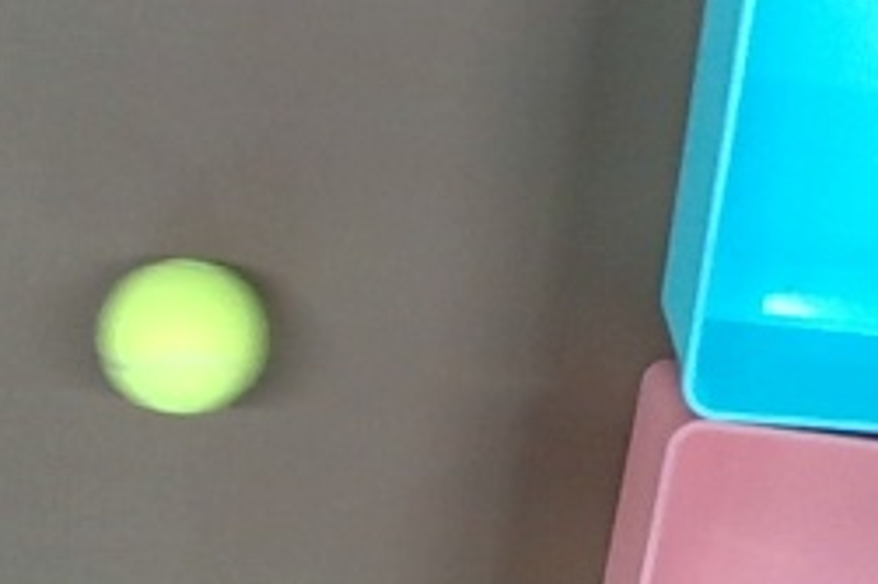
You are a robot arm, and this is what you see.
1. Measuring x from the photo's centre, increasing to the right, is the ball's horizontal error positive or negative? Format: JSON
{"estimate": "negative"}
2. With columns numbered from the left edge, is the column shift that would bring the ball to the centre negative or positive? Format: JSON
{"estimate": "positive"}
